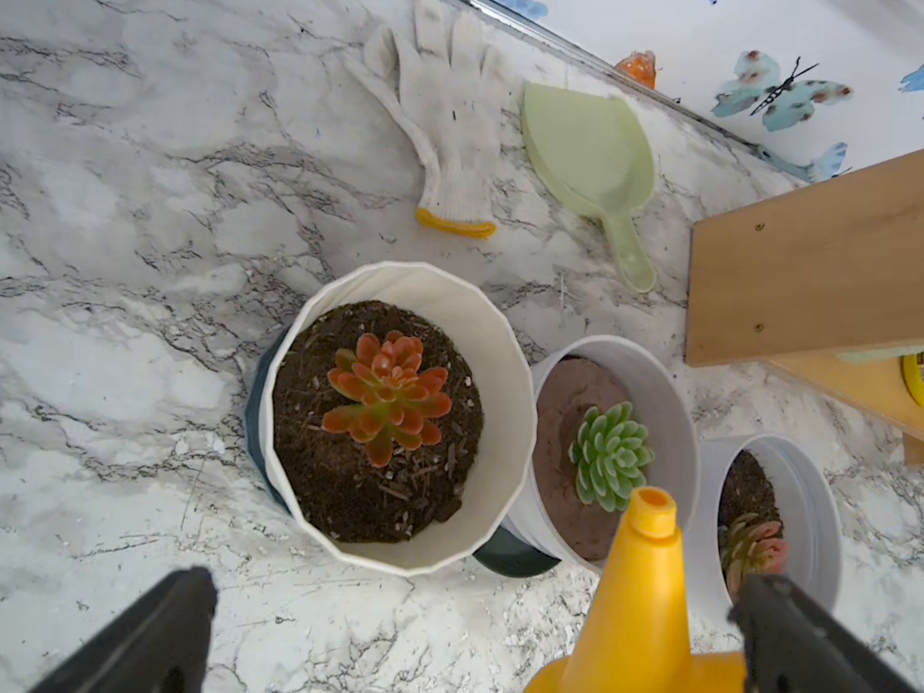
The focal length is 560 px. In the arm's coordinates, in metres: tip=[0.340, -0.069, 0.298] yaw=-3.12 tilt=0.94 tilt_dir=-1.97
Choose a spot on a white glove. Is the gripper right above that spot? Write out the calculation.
White glove: pixel (444, 121)
Spot straight below the gripper: (241, 535)
Gap right in the image ≈ 0.116 m
Gap up in the image ≈ 0.295 m
Image right, in the arm's axes = (cos(yaw), sin(yaw)) = (cos(-3.12), sin(-3.12)) = (-1.000, -0.022)
Image up, in the arm's axes = (-sin(yaw), cos(yaw)) = (0.022, -1.000)
Move = gap right × image right + gap up × image up = 0.116 × (-1.000, -0.022) + 0.295 × (0.022, -1.000) = (-0.110, -0.298) m
Target = tip + move = (0.340, -0.069) + (-0.110, -0.298) = (0.230, -0.367) m
Distance to move = √((-0.110)² + (-0.298)²) = 0.318 m
Lined up (within 0.02 m)? 0.318 ≥ 0.02, so no
